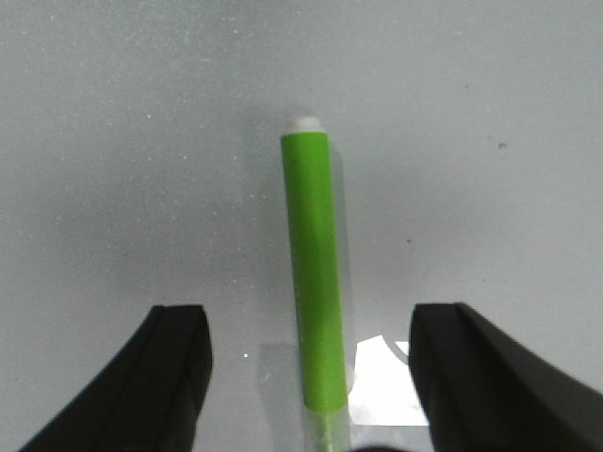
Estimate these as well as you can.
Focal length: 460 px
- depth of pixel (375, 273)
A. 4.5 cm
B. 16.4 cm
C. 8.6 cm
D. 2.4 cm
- B.
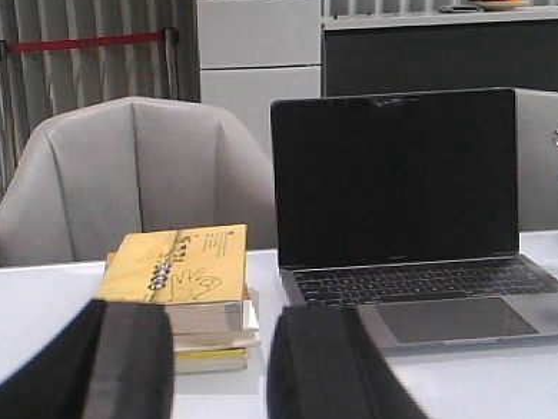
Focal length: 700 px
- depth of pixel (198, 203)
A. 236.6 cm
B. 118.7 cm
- B.
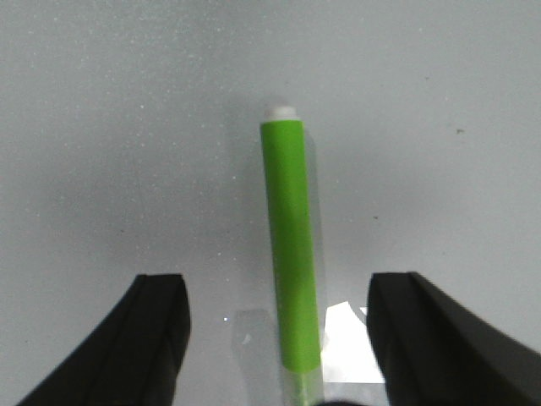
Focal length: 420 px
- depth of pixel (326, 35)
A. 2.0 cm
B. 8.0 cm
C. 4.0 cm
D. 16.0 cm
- D.
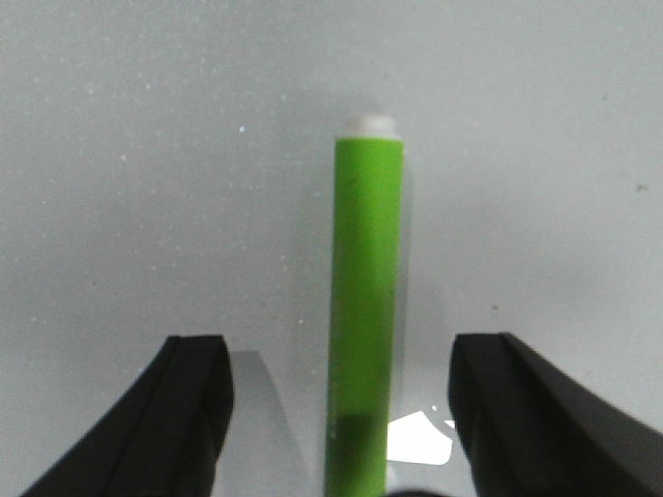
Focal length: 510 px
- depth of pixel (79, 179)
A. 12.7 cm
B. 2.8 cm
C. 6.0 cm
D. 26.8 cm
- A.
